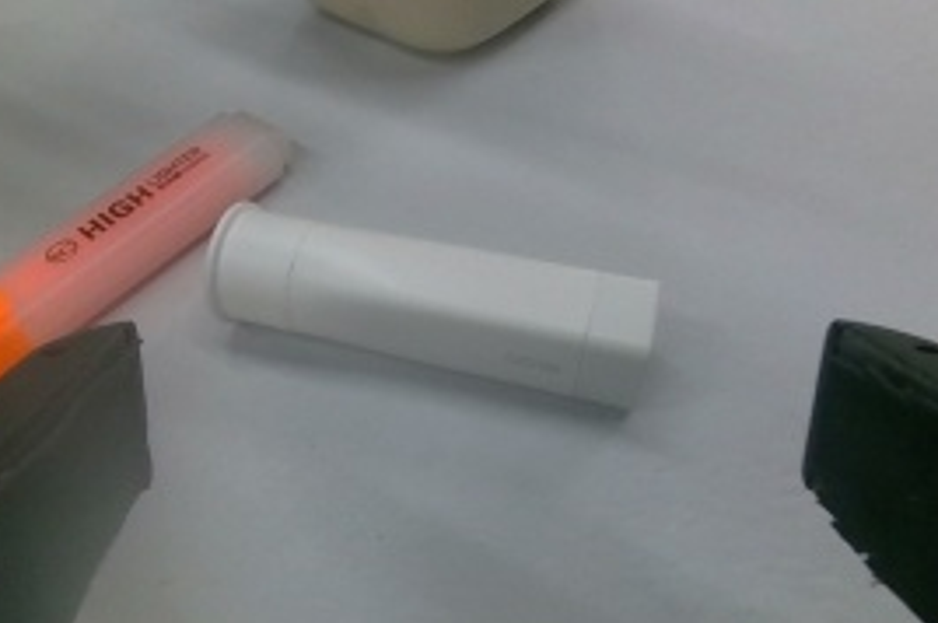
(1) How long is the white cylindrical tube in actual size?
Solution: Around 9 centimeters, longest side.
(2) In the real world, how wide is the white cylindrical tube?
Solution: About 2 centimeters across.
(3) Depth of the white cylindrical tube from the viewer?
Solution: It's 14 centimeters away.
